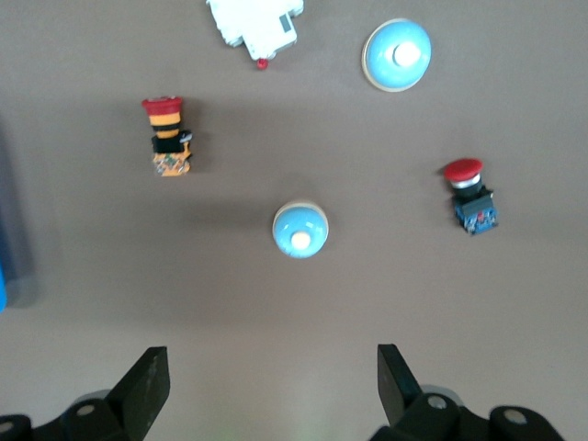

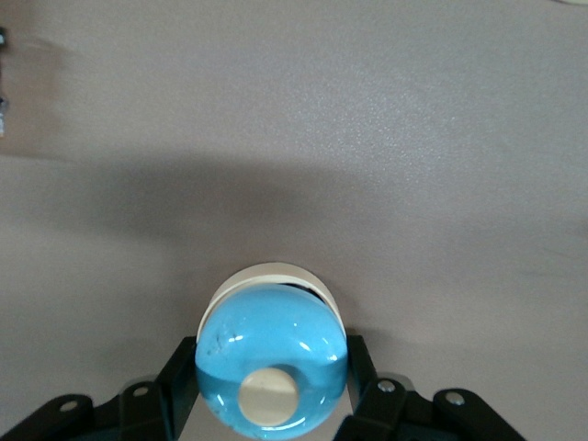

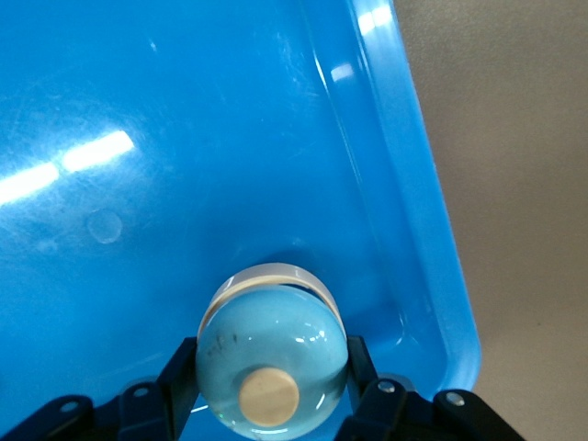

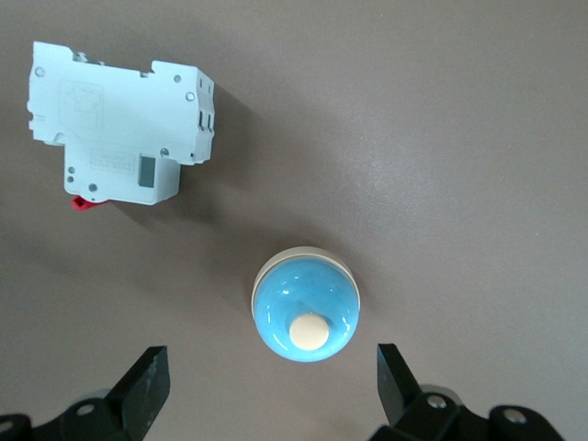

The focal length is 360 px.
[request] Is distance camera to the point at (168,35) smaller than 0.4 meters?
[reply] Yes.
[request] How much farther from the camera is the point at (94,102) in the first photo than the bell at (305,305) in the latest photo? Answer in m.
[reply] 0.191
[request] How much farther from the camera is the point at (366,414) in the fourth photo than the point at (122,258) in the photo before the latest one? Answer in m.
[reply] 0.069
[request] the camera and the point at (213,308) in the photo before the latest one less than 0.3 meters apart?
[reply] Yes.
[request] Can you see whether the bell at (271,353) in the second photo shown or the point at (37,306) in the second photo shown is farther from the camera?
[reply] point at (37,306) in the second photo shown
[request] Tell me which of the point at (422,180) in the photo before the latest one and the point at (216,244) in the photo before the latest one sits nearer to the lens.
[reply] point at (422,180) in the photo before the latest one
